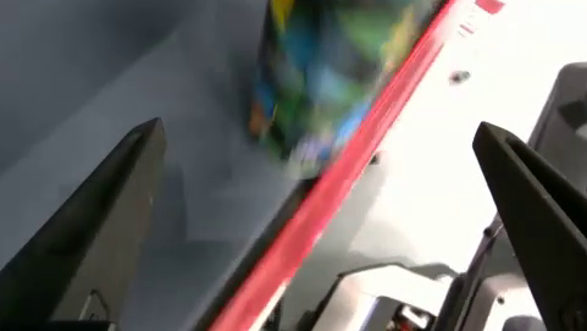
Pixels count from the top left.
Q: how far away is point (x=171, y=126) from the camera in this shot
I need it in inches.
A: Roughly 9.8in
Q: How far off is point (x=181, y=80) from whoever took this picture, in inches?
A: Roughly 10.3in
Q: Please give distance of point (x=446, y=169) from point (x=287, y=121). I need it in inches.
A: Roughly 49.8in
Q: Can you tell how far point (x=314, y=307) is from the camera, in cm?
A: Roughly 108.7cm
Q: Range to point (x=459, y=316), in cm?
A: Roughly 40.2cm
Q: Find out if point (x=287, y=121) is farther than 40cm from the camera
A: No
